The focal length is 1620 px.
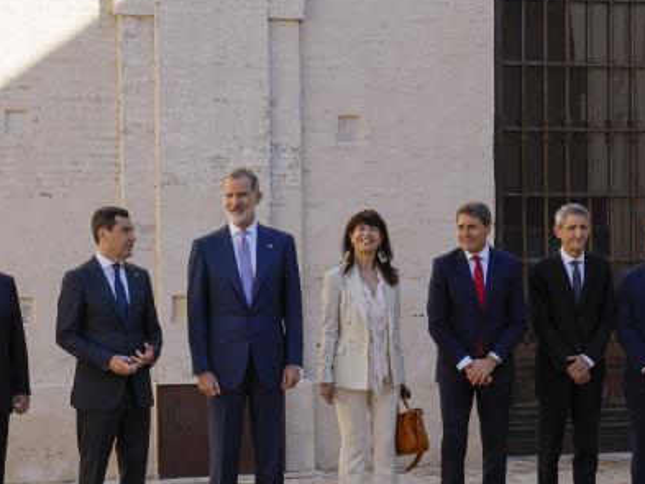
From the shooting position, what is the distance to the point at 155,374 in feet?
36.3

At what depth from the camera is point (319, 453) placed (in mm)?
11367

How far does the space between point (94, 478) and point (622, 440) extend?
17.9 feet

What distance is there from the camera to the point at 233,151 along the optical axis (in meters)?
11.1

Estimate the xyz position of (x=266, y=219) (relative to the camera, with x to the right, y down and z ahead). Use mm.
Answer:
(-382, -158, 11183)

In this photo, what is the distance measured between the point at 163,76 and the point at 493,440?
3.88 meters

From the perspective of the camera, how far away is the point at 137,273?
7.91 m

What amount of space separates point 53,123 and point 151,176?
29.3 inches

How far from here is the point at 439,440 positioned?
11.5 m

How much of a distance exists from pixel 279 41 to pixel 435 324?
11.4 feet

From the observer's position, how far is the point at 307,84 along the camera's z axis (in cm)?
1137

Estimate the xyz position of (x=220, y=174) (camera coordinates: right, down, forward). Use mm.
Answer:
(-690, -457, 11073)

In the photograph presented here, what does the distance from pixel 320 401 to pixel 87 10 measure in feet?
10.2

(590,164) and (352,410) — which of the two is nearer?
(352,410)

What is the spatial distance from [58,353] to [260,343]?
3.51 metres

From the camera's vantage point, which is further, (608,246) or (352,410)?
(608,246)

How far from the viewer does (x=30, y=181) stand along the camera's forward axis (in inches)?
433

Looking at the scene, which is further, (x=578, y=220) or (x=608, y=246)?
(x=608, y=246)

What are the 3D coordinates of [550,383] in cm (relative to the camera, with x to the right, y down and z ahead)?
(120, 74, 848)

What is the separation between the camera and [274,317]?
803cm

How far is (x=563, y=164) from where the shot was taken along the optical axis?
12027 millimetres
